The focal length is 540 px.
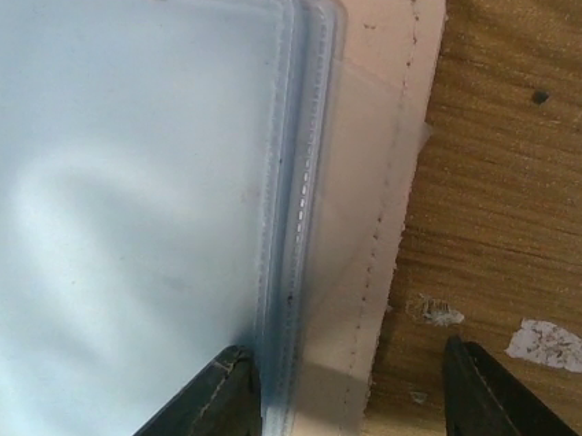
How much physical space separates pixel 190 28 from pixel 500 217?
0.056 m

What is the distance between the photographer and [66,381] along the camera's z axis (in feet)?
0.355

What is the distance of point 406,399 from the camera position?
100 mm

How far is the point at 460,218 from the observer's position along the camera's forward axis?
86mm

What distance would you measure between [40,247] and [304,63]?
5.6 centimetres

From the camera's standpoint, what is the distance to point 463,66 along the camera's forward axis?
0.254 ft

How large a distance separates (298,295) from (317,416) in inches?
1.03

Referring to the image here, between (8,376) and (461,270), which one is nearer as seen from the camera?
(461,270)

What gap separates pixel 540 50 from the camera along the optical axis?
0.074 meters

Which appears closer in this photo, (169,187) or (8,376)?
(169,187)

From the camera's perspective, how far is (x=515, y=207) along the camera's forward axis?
0.272ft

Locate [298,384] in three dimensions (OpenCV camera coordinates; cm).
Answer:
(0.2, 3.0, 10.0)

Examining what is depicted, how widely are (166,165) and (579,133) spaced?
0.064 meters

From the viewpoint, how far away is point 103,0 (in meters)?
0.081

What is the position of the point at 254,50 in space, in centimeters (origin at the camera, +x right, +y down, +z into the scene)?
(-0.5, -2.5, 7.9)

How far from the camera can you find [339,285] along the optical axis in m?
0.091

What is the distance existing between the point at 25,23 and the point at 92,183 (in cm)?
2.6

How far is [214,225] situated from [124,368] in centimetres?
3.5

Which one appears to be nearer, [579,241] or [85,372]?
[579,241]

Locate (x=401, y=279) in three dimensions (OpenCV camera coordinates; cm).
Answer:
(1.9, 1.0, 9.2)

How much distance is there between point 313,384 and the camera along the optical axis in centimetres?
10.0
